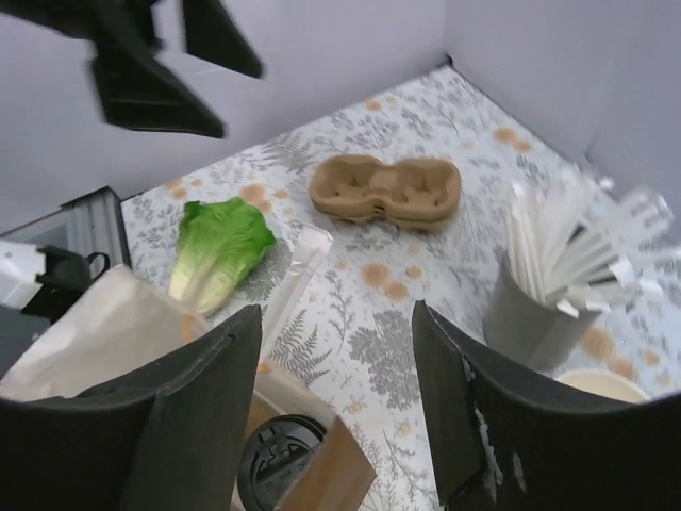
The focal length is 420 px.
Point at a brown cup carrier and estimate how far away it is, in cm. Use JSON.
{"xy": [415, 192], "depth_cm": 63.1}
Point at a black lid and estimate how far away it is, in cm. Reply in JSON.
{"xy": [280, 449], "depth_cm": 35.5}
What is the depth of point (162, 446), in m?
0.068
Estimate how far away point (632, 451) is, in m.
0.043
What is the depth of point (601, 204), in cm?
61.2
